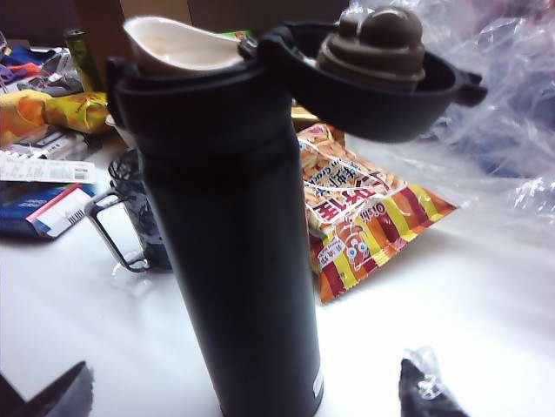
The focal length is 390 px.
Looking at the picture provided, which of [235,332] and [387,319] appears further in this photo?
[387,319]

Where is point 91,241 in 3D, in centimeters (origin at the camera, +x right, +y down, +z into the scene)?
(-19.1, 3.4, 41.1)

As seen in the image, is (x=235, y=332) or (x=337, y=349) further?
(x=337, y=349)

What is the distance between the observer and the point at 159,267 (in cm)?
35.4

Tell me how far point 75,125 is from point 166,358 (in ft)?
1.41

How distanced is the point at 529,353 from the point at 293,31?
0.794 feet

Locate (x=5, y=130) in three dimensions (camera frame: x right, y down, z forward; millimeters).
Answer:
(-417, -120, 613)

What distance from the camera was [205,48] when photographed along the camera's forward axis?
140 mm

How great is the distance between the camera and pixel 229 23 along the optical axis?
32.51 inches

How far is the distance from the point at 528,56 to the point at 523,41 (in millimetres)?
12

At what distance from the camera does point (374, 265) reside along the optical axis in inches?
12.18

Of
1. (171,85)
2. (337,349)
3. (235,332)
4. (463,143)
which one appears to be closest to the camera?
(171,85)

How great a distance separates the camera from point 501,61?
12.47 inches

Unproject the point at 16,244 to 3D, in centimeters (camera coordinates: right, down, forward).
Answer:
(-27.6, 3.8, 42.4)

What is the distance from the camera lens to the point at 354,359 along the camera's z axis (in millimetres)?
259

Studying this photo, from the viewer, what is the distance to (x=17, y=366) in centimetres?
29.0

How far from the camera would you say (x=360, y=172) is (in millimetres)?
341

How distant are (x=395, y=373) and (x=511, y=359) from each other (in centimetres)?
7.2

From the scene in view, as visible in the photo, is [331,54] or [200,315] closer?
[331,54]

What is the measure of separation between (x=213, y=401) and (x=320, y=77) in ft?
0.70

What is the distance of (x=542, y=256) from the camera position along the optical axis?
0.31 metres

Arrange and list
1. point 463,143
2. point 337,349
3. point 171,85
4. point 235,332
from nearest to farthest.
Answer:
point 171,85, point 235,332, point 337,349, point 463,143
